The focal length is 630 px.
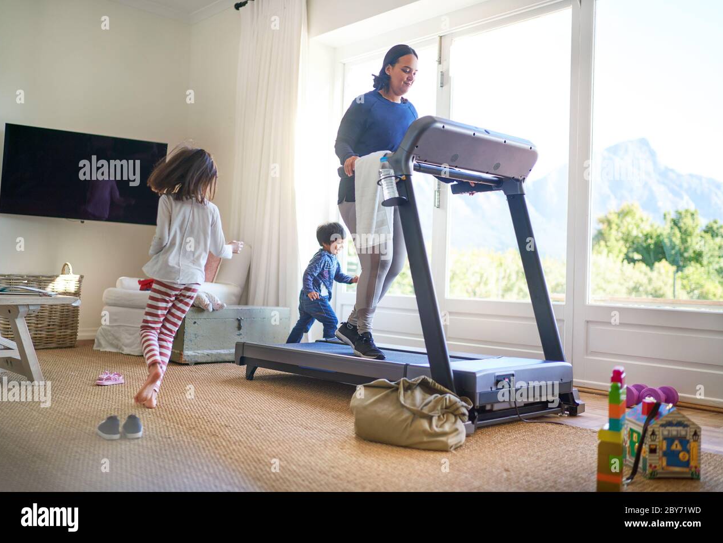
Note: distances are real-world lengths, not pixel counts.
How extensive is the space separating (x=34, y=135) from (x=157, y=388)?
8.99 ft

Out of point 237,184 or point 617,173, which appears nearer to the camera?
point 617,173

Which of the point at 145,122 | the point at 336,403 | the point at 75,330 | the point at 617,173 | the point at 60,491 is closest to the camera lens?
the point at 60,491

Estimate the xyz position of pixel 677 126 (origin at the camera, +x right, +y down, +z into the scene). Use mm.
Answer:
(1483, -677, 2956)

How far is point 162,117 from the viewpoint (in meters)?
5.22

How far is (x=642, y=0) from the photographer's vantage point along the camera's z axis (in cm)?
308

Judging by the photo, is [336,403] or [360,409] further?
[336,403]

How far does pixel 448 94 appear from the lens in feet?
12.7

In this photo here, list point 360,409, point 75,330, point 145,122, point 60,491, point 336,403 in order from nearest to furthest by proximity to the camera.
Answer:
point 60,491, point 360,409, point 336,403, point 75,330, point 145,122

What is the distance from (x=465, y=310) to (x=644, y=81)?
1.51m

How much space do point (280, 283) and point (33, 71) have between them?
236cm

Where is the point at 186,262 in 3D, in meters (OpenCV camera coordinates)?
(-0.71, -0.04, 2.57)

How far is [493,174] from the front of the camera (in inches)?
98.6

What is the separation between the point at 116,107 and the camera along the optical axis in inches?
195

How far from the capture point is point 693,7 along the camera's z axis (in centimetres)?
292

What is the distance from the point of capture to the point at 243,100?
480cm

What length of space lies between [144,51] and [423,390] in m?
4.23

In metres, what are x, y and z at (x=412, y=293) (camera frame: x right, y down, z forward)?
(0.33, 0.14, 4.07)

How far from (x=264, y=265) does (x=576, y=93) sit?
232cm

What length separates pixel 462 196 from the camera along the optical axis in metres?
3.79

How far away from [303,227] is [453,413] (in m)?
2.57

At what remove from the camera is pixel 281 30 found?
449cm
